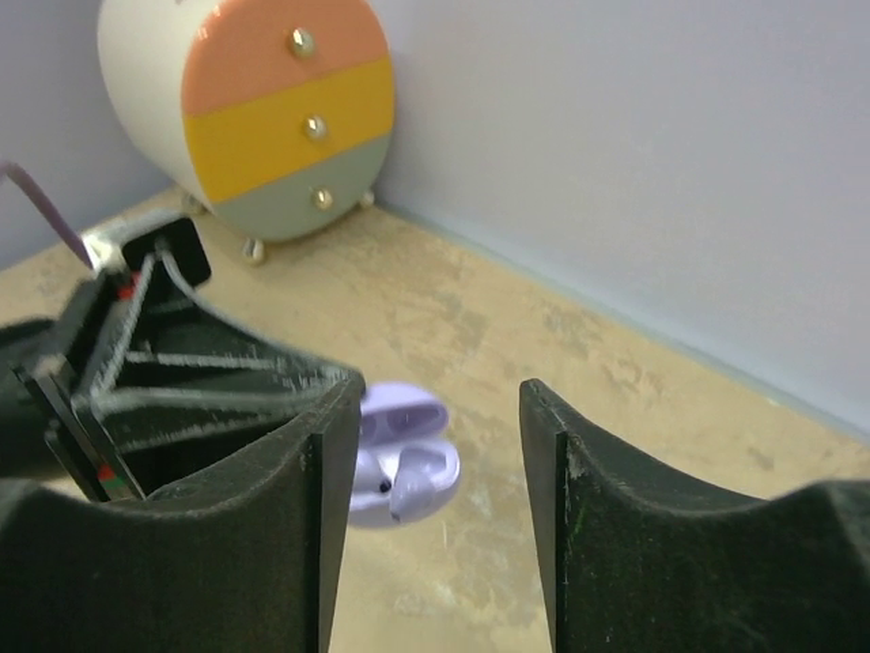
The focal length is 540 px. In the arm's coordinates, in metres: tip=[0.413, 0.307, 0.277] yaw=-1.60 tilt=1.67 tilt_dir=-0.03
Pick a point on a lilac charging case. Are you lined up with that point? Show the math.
Lilac charging case: pixel (405, 479)
Where the gripper would land, going straight down: (435, 474)
Offset right in the image ≈ -0.010 m
Offset up in the image ≈ -0.003 m
Image right, in the arm's axes = (cos(yaw), sin(yaw)) = (cos(-1.60), sin(-1.60)) = (-0.029, -1.000)
Image up, in the arm's axes = (-sin(yaw), cos(yaw)) = (1.000, -0.029)
Move = offset right * image right + offset up * image up = -0.010 * (-0.029, -1.000) + (-0.003) * (1.000, -0.029) = (-0.003, 0.010) m
New position = tip + move = (0.413, 0.307) + (-0.003, 0.010) = (0.410, 0.317) m
Distance to move = sqrt((-0.003)^2 + 0.010^2) = 0.010 m
Lined up (within 0.02 m)? 0.010 < 0.02, so yes
